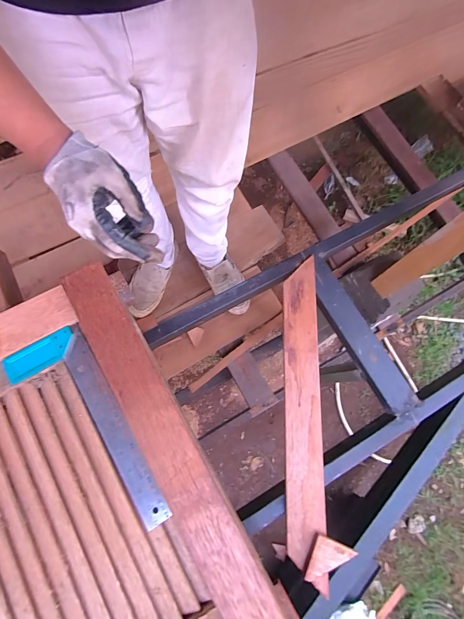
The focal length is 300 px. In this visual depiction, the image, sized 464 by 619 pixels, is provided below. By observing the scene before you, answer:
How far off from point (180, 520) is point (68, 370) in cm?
25.9

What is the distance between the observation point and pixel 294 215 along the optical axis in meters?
2.02

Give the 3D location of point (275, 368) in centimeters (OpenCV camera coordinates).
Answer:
(24.4, 33.1, 167.0)

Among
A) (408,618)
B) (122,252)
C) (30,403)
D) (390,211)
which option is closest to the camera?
(122,252)

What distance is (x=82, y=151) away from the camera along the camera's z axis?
30.4 centimetres

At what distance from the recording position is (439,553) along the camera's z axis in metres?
1.38

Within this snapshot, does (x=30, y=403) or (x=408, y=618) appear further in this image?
(x=408, y=618)

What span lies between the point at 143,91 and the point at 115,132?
0.287ft

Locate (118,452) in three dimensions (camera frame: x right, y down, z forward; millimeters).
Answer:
(-156, 197, 413)

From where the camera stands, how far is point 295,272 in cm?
61.4

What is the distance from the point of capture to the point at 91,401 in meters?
0.43

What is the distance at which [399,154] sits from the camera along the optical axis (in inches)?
48.69

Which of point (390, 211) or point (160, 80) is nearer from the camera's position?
point (160, 80)

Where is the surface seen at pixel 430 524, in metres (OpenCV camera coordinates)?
(0.954, 1.029, 1.437)

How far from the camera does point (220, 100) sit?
1.513 feet

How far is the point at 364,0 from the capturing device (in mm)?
1344

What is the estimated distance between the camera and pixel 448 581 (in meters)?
1.35

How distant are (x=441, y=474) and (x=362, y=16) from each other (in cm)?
223.3

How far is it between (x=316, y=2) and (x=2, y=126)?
179.1cm

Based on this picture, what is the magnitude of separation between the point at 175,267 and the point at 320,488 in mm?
756

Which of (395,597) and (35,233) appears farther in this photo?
(395,597)

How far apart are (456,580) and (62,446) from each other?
1867 millimetres

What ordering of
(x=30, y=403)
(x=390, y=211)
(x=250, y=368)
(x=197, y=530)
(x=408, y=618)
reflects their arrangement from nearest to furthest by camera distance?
1. (x=197, y=530)
2. (x=30, y=403)
3. (x=390, y=211)
4. (x=250, y=368)
5. (x=408, y=618)
